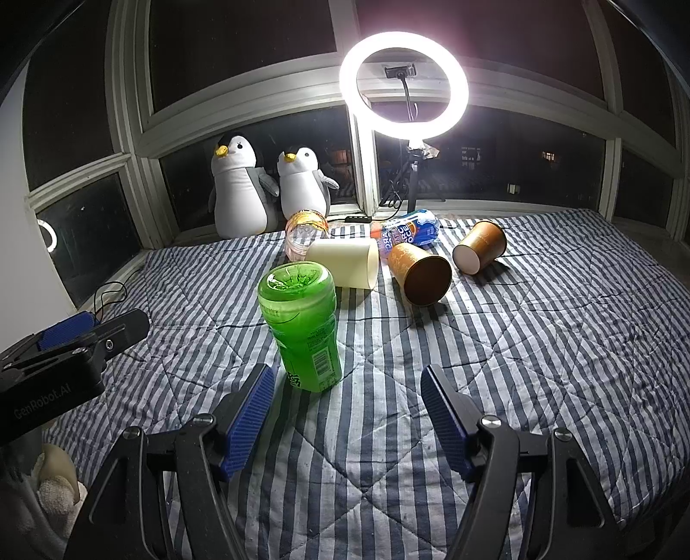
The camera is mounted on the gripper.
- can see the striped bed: 1.
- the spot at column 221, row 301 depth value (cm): 42
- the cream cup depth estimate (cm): 37
